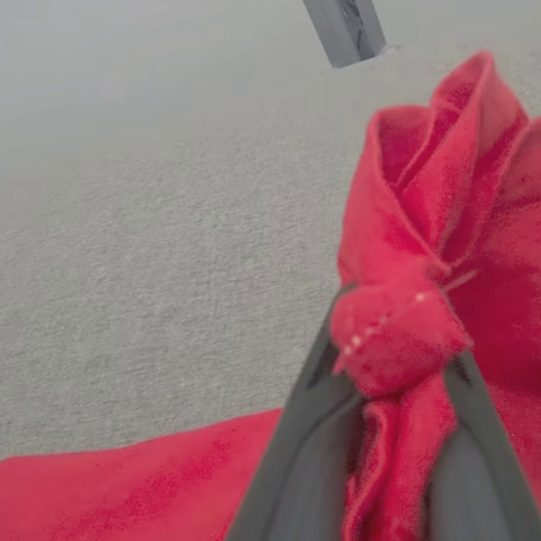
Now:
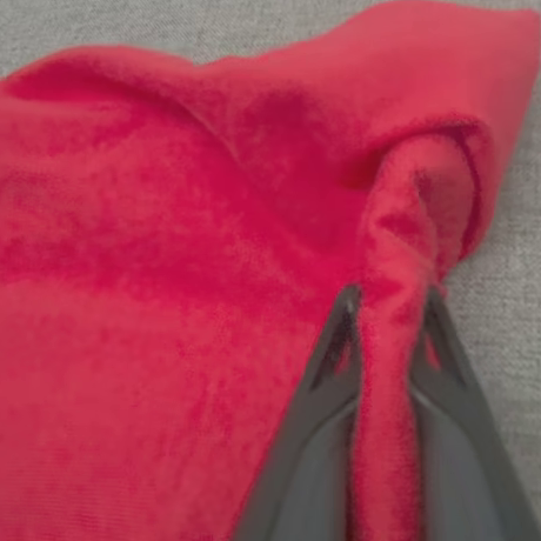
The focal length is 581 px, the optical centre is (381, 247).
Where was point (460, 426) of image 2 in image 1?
on the gripper
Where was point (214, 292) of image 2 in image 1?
out of view
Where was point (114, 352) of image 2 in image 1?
out of view
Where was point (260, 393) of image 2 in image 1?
out of view
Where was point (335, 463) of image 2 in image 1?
on the gripper
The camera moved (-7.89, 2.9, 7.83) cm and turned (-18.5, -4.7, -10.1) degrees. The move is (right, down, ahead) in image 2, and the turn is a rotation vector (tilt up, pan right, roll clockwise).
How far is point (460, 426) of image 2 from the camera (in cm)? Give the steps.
In image 1: it moves with the camera, so can't triangulate
Depth: about 6.9 cm
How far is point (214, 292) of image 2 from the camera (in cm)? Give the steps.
In image 1: out of view, so can't triangulate
Depth: about 10.9 cm
